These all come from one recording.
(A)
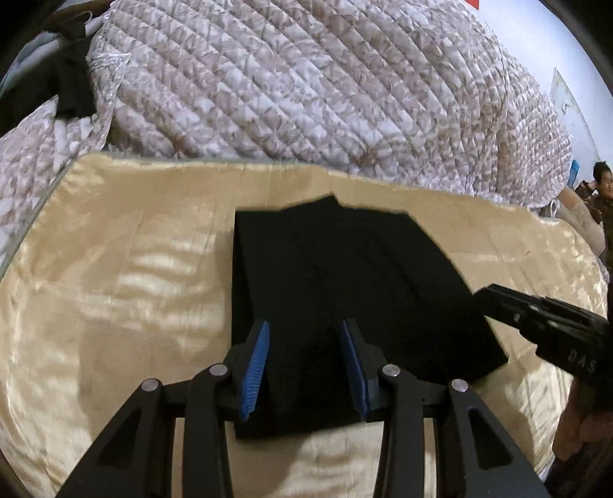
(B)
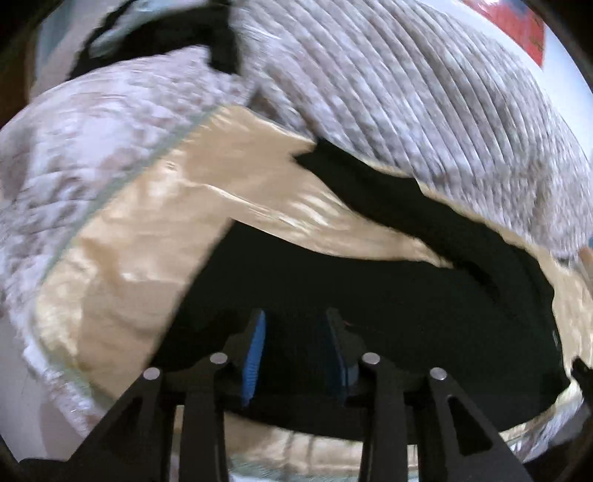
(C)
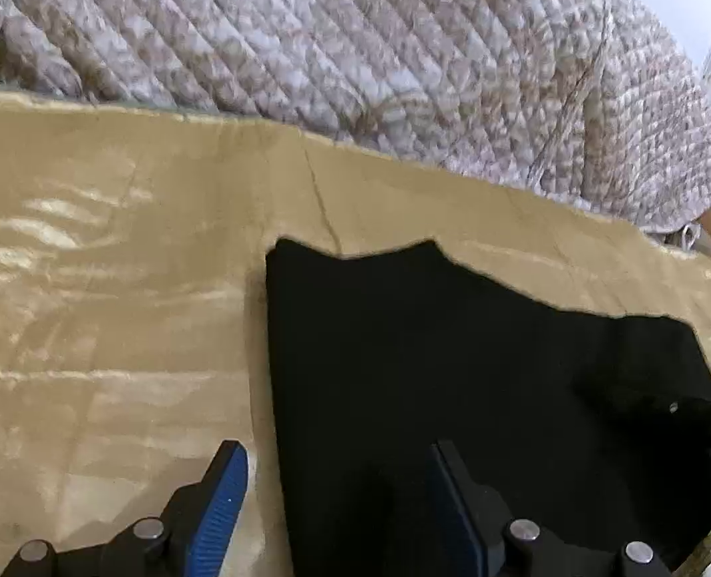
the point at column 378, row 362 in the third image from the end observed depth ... 3.4 in
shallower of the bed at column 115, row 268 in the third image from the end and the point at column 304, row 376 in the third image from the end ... the point at column 304, row 376 in the third image from the end
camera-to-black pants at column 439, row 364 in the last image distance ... 7.4 in
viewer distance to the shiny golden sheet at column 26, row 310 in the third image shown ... 5.9 in
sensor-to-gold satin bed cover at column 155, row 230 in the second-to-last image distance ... 7.2 in
